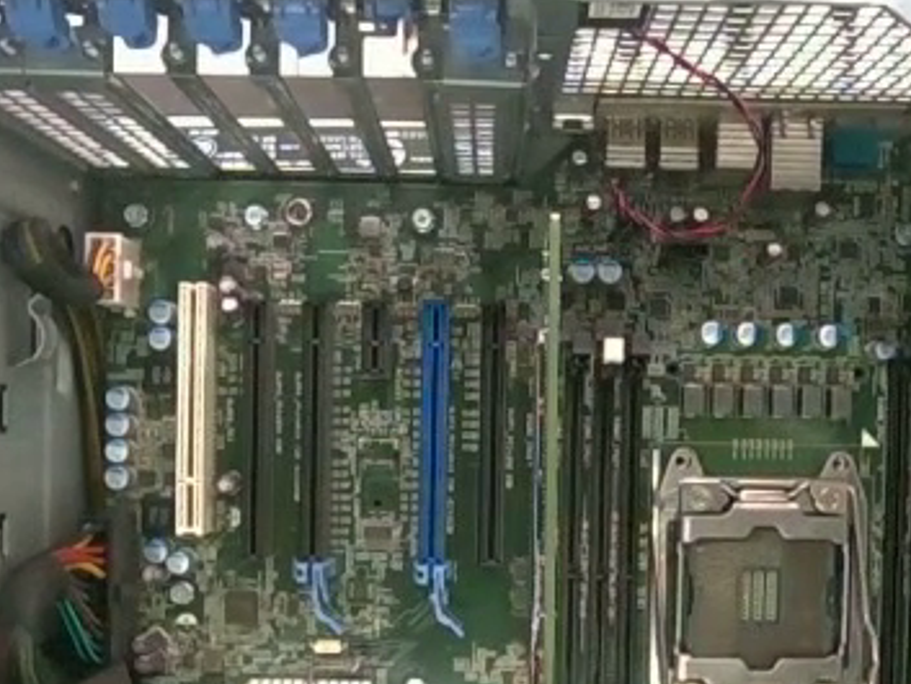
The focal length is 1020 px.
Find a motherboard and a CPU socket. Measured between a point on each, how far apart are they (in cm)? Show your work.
Motherboard: pixel (473, 460), depth ≈ 35.7 cm
CPU socket: pixel (760, 615), depth ≈ 35.7 cm
Gap in the image plane ≈ 11.4 cm
Depth gap = 35.7 - 35.7 = 0.0 cm
Total distance = √(gap in the image plane² + depth gap²) = √(11.4² + 0.0²) = 11.4 cm
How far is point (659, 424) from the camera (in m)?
0.358
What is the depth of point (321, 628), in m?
0.357
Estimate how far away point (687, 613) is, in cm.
35.7
